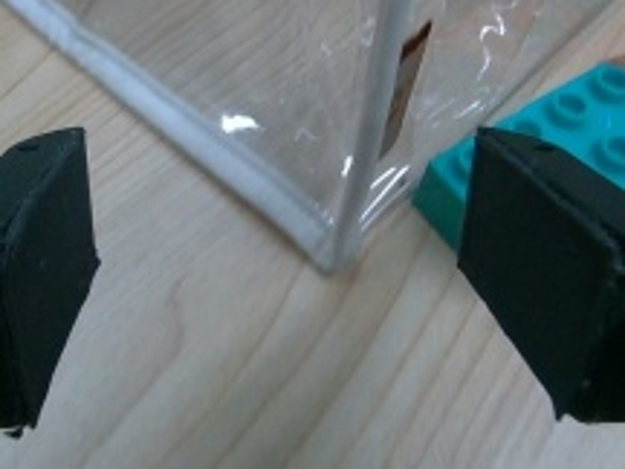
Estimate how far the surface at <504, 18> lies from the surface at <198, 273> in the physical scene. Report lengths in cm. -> 13.3
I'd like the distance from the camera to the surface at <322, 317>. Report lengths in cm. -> 15.4
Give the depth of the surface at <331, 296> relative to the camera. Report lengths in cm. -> 15.7
